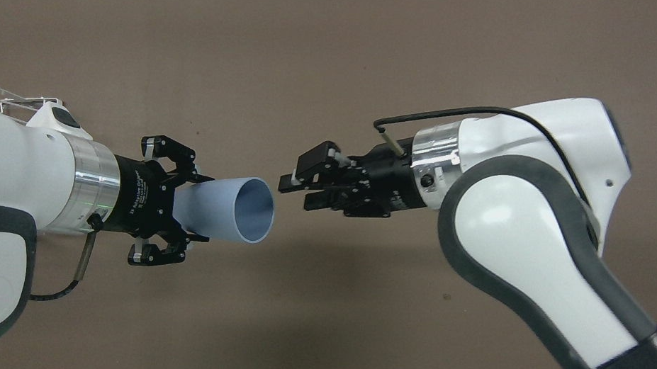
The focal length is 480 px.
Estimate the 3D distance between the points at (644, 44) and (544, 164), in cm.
71.2
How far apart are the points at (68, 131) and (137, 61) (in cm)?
50.8
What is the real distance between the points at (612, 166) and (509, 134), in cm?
8.5
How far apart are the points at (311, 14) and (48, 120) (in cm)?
55.1
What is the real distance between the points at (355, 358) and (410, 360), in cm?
9.3
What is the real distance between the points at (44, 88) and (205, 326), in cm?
51.5
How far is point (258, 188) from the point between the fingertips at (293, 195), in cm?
4.5
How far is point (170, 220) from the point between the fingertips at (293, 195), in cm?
14.3
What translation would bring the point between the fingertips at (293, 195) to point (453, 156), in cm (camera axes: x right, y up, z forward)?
16.8, 3.7, -14.9
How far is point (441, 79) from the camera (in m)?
0.874
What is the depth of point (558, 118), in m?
0.402
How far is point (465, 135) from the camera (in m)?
0.442
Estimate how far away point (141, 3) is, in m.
0.878
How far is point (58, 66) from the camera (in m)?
0.873
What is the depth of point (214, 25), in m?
0.879
